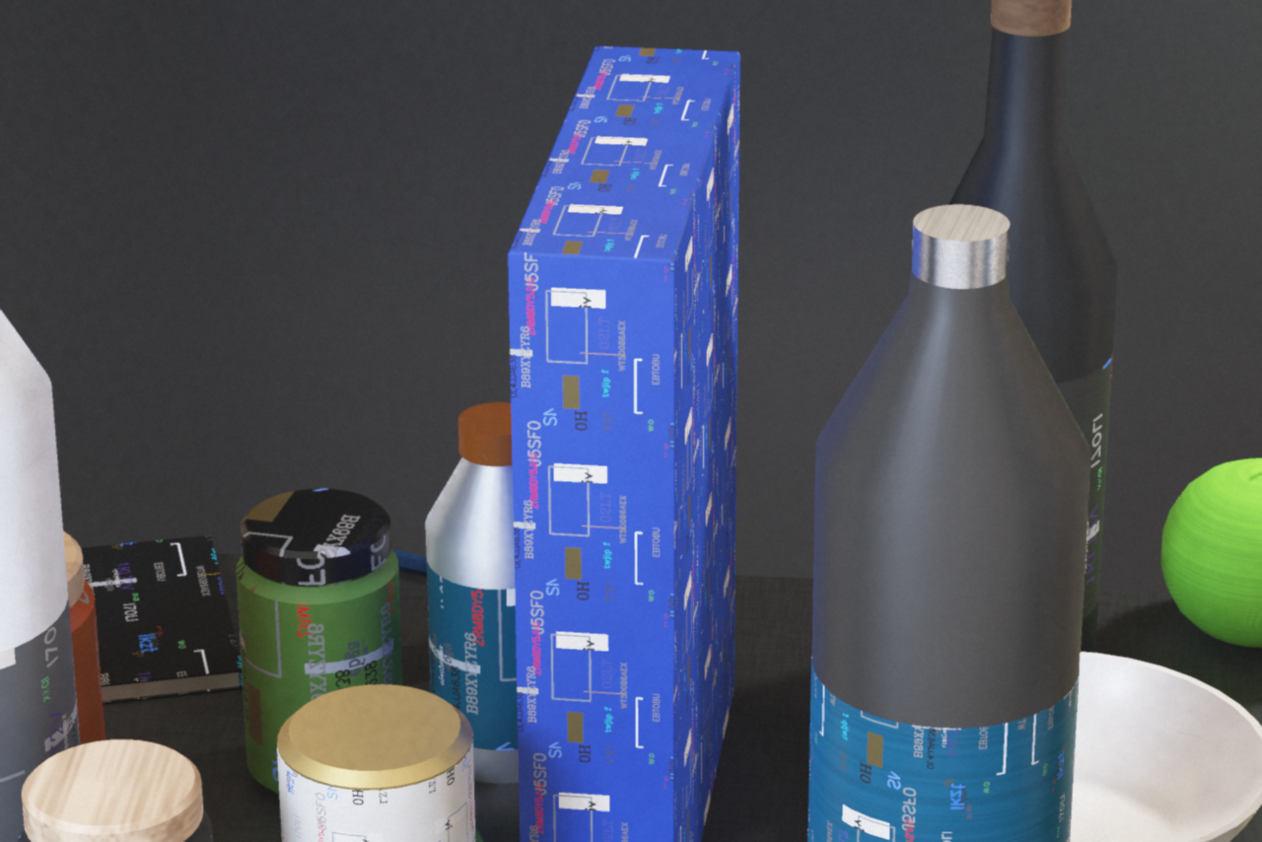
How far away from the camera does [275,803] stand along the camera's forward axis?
142.8cm

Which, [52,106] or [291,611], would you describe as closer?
[291,611]

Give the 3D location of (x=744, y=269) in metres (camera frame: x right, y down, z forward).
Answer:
(0.058, -0.077, 1.877)

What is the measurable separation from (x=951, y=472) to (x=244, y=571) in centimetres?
36.4

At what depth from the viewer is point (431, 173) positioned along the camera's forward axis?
1.870m

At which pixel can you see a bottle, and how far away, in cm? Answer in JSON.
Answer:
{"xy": [948, 567], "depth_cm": 114.7}

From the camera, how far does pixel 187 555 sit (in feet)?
5.238

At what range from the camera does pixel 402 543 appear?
6.443 ft

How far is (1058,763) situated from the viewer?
1198mm

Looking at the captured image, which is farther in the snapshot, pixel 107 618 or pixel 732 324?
pixel 107 618

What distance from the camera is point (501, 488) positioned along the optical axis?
139.9cm

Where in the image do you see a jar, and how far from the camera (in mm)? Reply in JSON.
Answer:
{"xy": [313, 609], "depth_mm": 1384}

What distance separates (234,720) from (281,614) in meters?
0.114

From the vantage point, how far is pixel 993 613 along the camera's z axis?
1155mm

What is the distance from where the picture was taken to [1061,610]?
1.171m

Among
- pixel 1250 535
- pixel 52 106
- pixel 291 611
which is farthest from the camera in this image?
pixel 52 106

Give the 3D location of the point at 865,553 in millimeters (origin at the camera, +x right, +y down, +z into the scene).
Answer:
(74, 42, 1158)

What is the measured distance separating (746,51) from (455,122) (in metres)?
0.153

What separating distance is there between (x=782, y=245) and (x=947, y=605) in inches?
28.81
